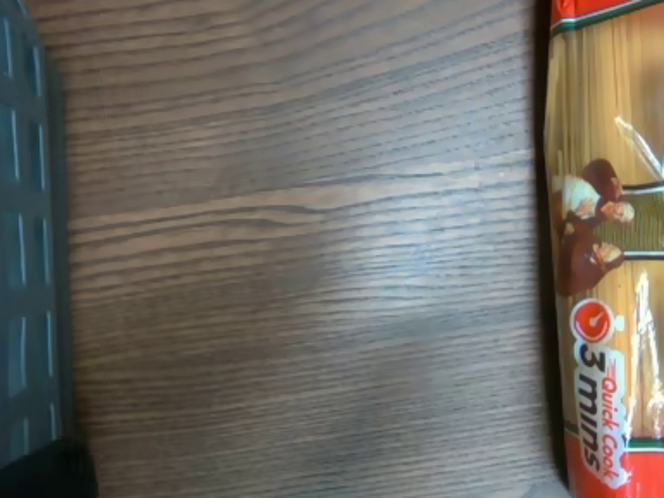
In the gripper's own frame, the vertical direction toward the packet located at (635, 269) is down.
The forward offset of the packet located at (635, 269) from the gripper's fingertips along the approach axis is 13.2 centimeters.
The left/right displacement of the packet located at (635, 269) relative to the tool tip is 10.4 centimeters to the right.
